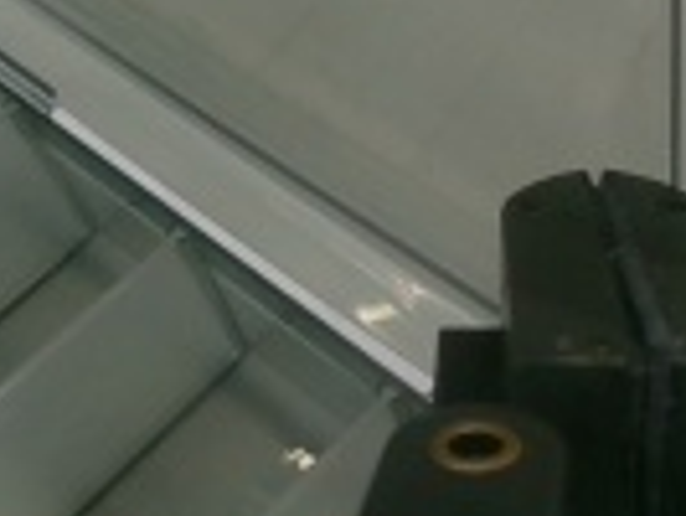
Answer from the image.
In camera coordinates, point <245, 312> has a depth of 21 centimeters.
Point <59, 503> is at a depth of 21 centimeters.
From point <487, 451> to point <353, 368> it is 11 centimeters.
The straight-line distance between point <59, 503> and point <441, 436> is 15 centimeters.
